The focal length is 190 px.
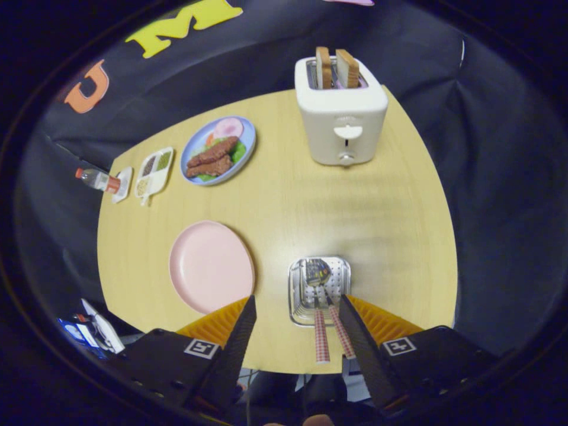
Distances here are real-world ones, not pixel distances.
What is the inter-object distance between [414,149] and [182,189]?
0.562 metres

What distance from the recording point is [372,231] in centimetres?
30.4

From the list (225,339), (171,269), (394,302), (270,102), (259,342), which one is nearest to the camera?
(225,339)

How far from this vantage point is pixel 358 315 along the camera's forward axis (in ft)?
0.320

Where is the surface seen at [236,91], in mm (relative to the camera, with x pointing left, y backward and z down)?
(178, -509, -476)

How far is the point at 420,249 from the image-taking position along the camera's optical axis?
270 millimetres

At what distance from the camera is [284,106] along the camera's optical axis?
43.2 centimetres

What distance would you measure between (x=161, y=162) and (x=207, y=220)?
27.9cm

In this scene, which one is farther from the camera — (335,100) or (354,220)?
(354,220)

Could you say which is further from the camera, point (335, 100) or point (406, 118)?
point (406, 118)

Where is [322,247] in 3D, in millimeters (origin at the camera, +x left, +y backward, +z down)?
(-65, -315, 68)

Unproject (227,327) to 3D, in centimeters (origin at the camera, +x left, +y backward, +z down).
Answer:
(3.6, -8.9, 7.6)

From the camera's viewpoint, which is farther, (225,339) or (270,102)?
(270,102)

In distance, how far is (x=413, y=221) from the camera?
290 millimetres

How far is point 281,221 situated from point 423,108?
2.642ft

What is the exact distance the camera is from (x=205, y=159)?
0.385m

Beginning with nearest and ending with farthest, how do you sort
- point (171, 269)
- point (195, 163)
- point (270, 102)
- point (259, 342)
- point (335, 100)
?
1. point (335, 100)
2. point (259, 342)
3. point (171, 269)
4. point (195, 163)
5. point (270, 102)

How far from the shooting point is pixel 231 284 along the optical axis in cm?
32.8

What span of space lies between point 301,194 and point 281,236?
96mm

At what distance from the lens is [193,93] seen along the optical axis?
1.547 ft

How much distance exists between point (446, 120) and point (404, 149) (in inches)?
19.61

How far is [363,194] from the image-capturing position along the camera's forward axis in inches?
12.98

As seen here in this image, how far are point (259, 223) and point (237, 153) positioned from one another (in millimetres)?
196
